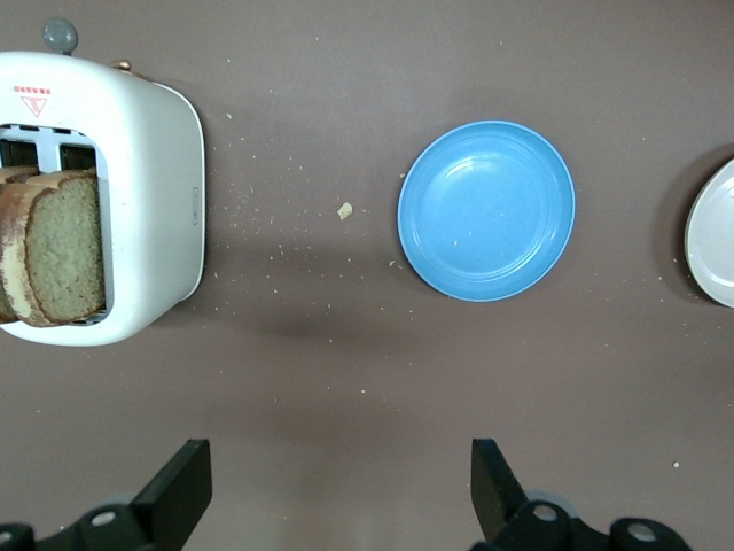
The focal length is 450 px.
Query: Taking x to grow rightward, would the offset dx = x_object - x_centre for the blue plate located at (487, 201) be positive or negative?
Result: Positive.
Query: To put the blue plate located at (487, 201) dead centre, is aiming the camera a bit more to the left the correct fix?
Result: No.
